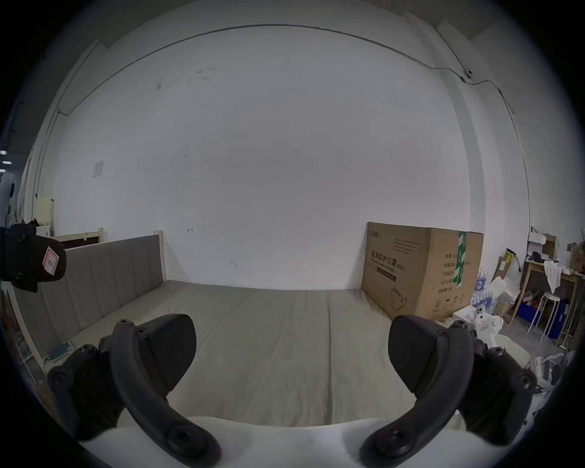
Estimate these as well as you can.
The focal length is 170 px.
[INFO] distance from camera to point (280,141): 1.065 m
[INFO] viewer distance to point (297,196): 1.109 m
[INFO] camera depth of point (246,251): 1.129 m
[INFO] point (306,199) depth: 1.113 m
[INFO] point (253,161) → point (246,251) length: 0.605 m
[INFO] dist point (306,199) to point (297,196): 0.057 m
